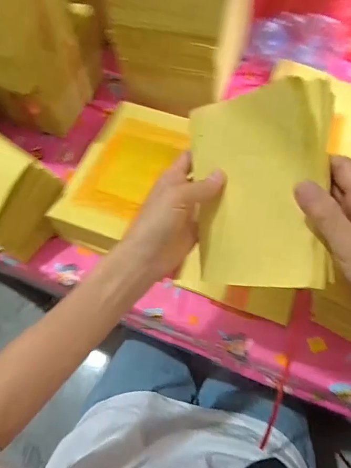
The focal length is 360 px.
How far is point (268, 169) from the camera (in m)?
0.294
